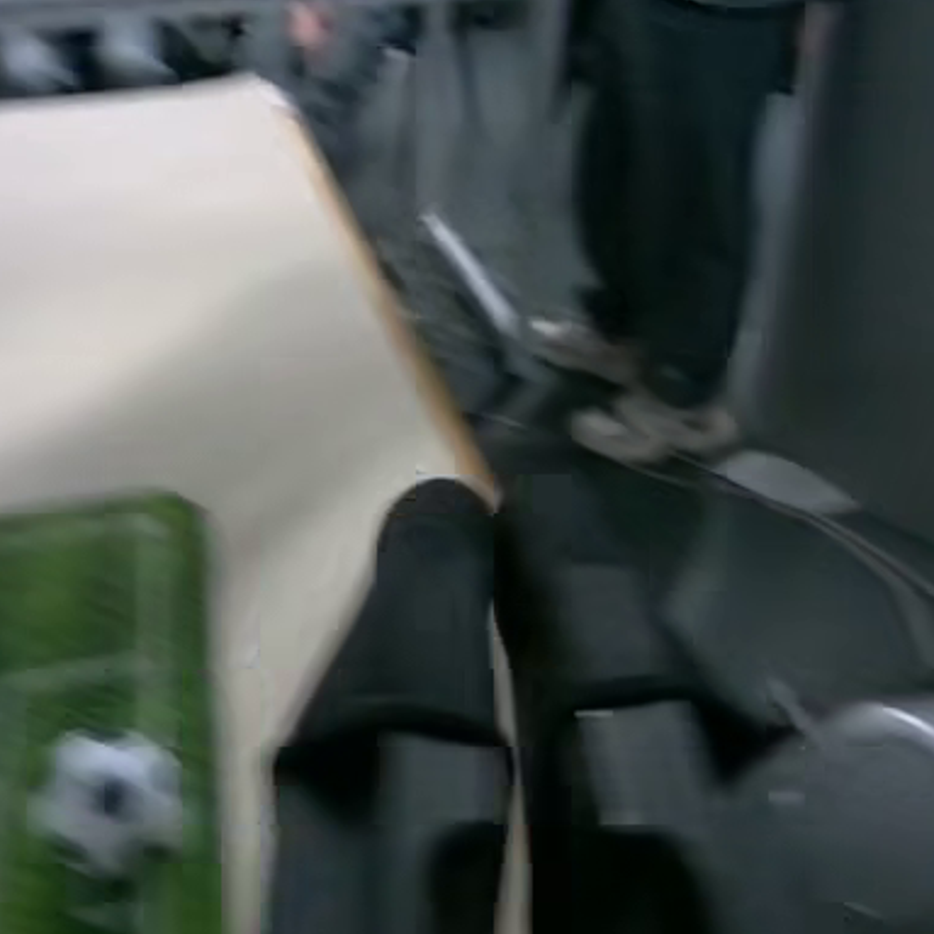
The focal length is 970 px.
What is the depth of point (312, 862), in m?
0.063
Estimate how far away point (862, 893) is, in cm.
18.1
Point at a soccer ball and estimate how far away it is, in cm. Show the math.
Location: (110, 803)
Endpoints: (104, 879), (110, 740)
Span in the image = sqrt((110 - 104)^2 + (879 - 740)^2) = 139 px
True span ≈ 2.4 cm
Depth = focal length * true span / span in the image = 970 * 2.4 / 139 = 16.7 cm
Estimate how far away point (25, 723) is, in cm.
18.7
